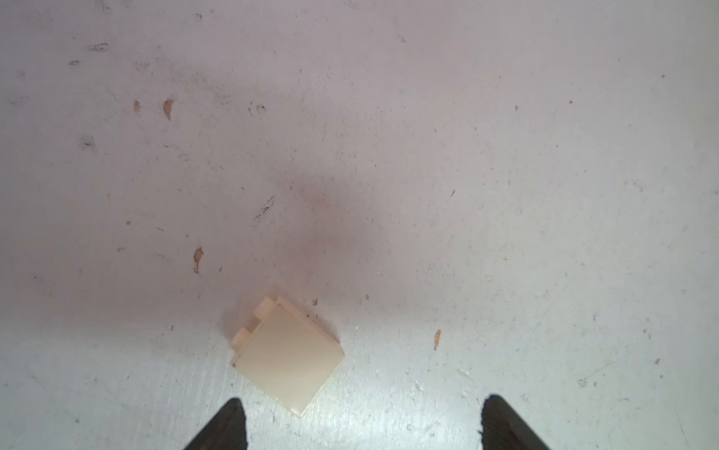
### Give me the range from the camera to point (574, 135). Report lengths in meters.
0.19 m

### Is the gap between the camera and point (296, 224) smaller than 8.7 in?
yes

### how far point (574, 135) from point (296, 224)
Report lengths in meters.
0.16 m

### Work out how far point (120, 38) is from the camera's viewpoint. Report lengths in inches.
6 in

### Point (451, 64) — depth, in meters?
0.17 m

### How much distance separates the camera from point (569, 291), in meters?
0.19 m

